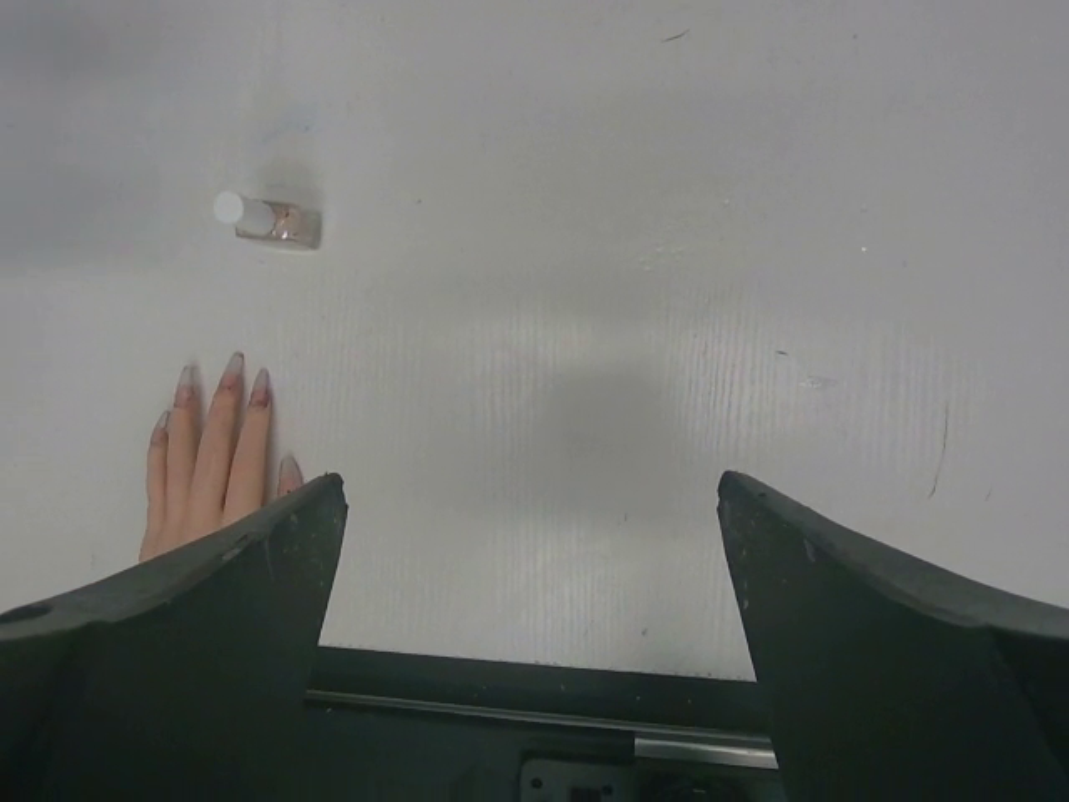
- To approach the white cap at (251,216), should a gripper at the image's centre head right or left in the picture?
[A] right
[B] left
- [B]
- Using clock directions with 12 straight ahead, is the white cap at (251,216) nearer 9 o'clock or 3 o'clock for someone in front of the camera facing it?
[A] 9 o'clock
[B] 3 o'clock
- [B]
